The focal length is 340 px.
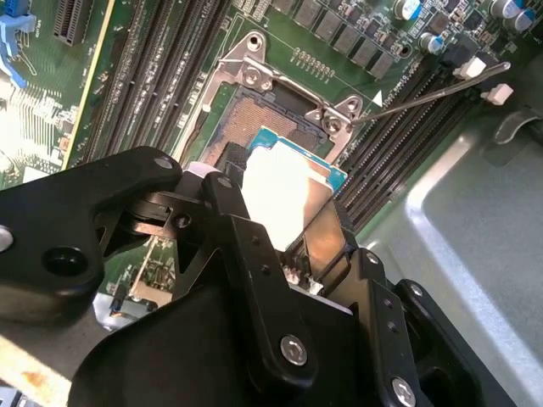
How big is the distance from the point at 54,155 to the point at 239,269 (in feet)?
0.470

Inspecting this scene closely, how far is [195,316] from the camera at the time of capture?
67 millimetres

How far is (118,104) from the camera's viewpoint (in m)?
0.153

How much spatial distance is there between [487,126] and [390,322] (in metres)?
0.134

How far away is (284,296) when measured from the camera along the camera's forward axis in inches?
2.96

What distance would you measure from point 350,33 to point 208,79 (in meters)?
0.065

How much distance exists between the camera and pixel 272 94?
0.157m

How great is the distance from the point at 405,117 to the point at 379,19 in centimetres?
5.0

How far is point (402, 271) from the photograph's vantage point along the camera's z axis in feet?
0.596

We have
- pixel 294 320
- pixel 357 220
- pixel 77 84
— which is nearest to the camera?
pixel 294 320

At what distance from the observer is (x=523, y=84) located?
0.160 m

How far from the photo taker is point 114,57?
0.136 metres

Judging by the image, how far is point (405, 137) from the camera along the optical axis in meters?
0.178

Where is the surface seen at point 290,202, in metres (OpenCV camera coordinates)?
(0.009, 0.000, 0.149)

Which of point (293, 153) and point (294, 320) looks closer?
point (294, 320)

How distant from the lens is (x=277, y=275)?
8.0cm

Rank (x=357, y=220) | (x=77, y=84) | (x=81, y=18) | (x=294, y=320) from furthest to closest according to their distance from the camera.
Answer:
(x=357, y=220), (x=77, y=84), (x=81, y=18), (x=294, y=320)

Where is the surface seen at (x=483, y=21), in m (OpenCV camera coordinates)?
(0.095, -0.082, 0.149)

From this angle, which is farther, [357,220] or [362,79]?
[357,220]

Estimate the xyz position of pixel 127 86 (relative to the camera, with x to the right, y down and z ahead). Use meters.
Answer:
(-0.064, -0.052, 0.149)

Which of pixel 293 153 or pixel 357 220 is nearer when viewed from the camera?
pixel 293 153

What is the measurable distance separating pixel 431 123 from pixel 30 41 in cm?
19.0
